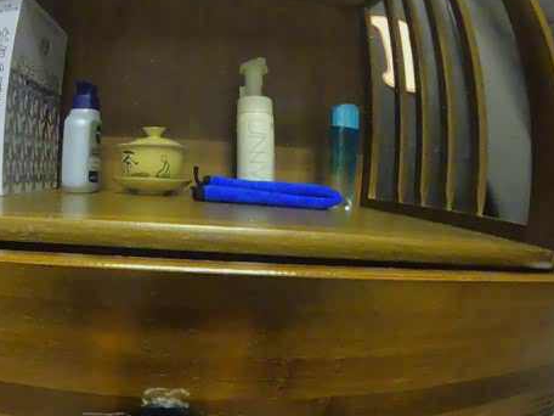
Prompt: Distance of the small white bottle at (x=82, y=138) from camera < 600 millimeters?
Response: Yes

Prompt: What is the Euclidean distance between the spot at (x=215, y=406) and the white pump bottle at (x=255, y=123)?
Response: 373 millimeters

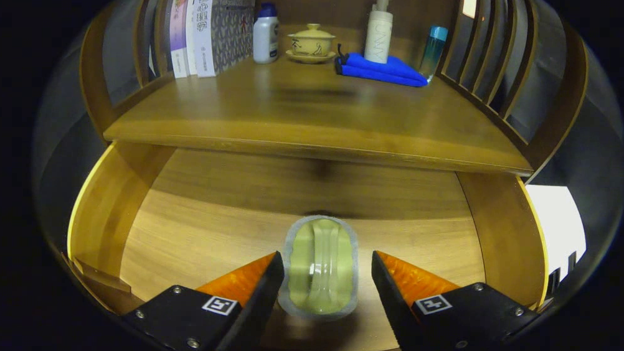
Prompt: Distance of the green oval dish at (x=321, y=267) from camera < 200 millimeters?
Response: Yes

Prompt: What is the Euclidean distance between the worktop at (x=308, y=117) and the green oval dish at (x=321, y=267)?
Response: 147 millimeters

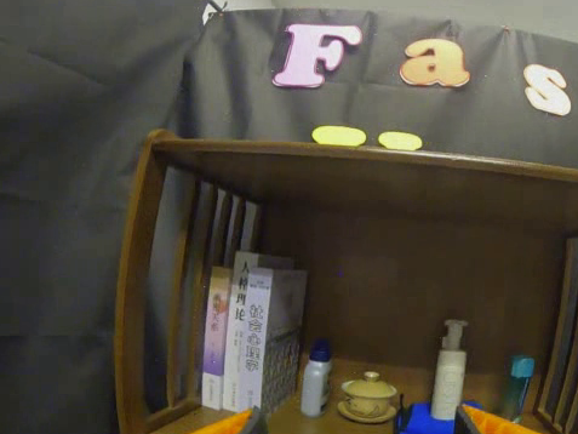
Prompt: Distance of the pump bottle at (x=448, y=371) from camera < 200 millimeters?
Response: No

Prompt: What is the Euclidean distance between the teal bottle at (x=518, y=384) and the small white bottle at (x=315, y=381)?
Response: 302 millimeters

